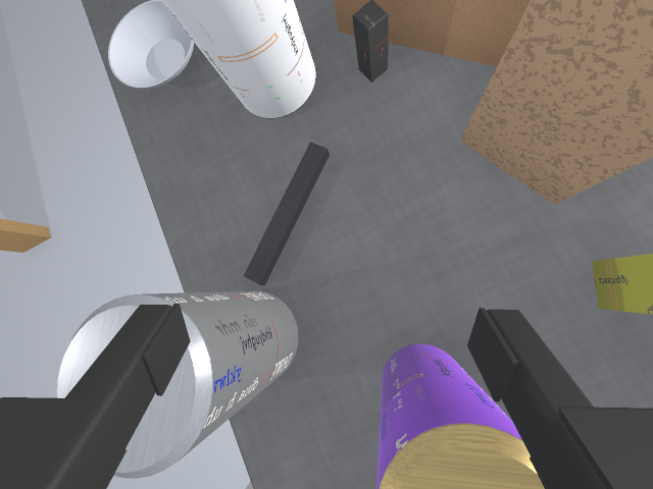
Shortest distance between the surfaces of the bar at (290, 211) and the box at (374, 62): 6.4 cm
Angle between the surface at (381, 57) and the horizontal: 90 deg
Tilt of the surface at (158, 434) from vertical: 90 deg
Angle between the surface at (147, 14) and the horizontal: 49 deg
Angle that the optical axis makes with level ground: 77 deg
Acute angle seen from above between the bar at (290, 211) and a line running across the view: 64 deg
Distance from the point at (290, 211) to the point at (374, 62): 12.2 cm
